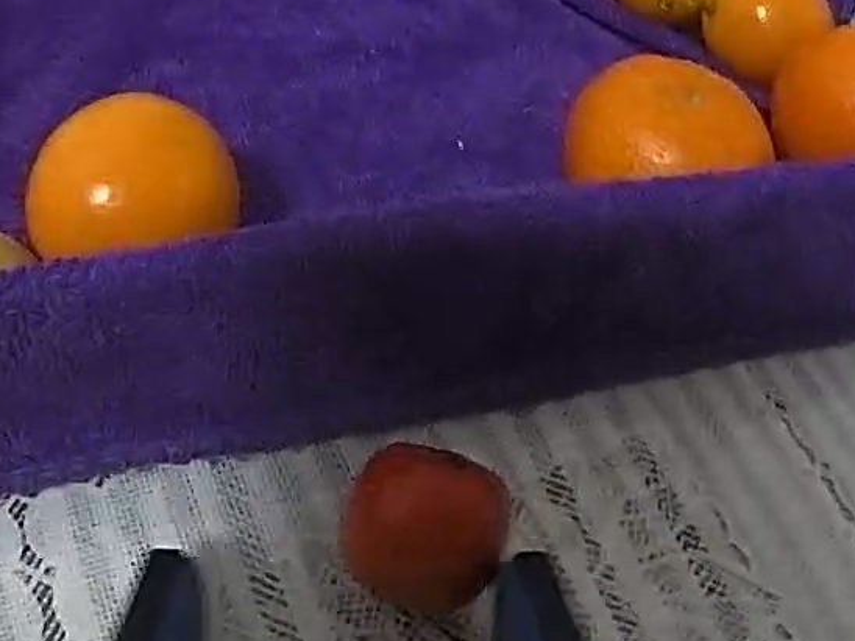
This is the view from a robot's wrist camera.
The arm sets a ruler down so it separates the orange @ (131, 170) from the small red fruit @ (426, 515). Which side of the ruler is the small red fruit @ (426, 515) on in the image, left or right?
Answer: right
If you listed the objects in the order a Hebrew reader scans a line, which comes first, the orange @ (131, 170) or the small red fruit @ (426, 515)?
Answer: the small red fruit
